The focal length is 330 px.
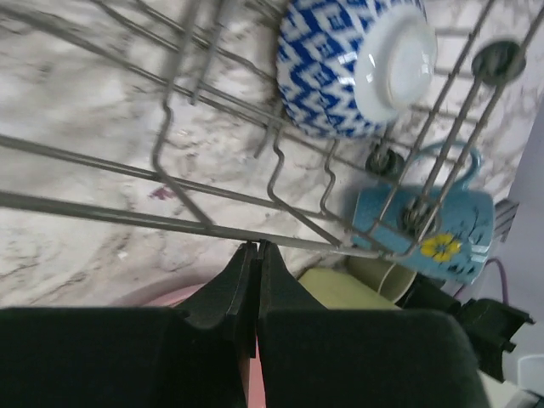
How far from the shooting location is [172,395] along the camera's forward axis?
36 millimetres

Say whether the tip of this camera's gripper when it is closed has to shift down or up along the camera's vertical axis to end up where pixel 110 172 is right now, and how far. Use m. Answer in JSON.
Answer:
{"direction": "up", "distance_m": 0.039}

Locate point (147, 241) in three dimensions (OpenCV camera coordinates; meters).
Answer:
(-0.084, 0.022, 0.219)

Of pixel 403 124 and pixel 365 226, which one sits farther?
pixel 403 124

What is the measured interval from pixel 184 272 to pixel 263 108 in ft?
0.432

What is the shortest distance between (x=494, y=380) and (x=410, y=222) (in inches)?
10.86

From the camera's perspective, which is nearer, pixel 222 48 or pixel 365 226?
pixel 222 48

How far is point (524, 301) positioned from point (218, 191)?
728 mm

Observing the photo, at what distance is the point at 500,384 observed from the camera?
38.4 cm

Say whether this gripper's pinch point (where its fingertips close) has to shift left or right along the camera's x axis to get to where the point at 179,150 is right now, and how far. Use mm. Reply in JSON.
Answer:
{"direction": "left", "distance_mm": 52}

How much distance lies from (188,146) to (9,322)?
0.184 meters

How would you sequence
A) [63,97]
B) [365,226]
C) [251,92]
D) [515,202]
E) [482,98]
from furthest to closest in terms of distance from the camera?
[515,202], [482,98], [365,226], [251,92], [63,97]

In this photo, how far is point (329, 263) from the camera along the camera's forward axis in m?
0.353

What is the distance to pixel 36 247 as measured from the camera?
0.593 feet

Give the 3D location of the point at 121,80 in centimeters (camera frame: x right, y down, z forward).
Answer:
(-8.0, -6.6, 17.2)

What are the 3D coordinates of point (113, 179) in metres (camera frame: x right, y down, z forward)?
(-0.093, -0.016, 0.190)

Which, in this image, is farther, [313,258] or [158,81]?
[313,258]

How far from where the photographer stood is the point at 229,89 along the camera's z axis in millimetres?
208

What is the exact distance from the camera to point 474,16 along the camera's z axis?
12.73 inches

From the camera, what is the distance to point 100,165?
181 mm

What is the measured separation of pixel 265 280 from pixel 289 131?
172 millimetres

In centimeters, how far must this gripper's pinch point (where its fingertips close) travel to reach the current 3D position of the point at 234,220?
10.8

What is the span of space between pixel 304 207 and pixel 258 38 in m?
0.142

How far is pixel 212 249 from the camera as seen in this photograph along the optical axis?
0.831 ft

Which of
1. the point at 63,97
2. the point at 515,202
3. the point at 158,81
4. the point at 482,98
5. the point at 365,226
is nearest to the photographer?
the point at 63,97

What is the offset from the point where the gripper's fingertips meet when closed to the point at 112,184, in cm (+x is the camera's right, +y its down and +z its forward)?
(-8.7, -3.2, 4.2)

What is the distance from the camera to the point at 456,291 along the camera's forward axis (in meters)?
0.649
